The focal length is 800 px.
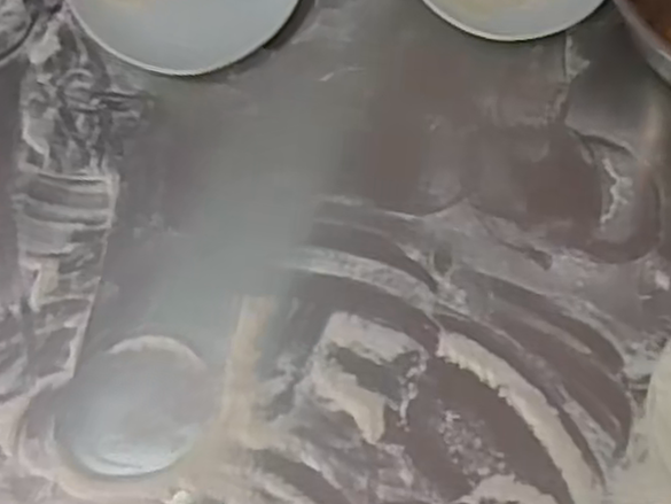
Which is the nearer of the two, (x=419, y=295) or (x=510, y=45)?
(x=419, y=295)

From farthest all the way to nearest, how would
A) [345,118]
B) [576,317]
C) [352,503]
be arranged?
[345,118] → [576,317] → [352,503]

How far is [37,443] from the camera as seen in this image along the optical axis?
574 mm

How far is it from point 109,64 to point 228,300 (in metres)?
0.259

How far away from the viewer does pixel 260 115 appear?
0.690 metres

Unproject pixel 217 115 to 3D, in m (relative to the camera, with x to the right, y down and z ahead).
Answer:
(-0.097, -0.115, 0.697)

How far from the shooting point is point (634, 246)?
2.006 ft

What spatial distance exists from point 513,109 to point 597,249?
0.149m

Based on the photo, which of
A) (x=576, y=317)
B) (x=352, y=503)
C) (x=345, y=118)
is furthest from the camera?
(x=345, y=118)

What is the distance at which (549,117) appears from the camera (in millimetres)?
678

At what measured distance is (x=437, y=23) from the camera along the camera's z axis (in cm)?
72.4

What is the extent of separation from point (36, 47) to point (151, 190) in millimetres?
188

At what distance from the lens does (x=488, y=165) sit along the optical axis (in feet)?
2.153

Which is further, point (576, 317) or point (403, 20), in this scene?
point (403, 20)

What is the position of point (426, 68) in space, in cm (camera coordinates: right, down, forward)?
(8.0, -16.1, 70.1)

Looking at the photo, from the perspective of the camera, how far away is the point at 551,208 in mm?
636

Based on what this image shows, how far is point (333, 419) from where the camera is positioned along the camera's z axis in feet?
1.842

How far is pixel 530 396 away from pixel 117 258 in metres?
0.328

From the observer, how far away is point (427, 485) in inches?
21.19

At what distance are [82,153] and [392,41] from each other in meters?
0.278

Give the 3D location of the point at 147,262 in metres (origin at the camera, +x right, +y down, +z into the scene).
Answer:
(-0.141, 0.008, 0.637)

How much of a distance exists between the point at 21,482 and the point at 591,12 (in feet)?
1.969

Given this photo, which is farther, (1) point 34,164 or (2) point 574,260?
(1) point 34,164
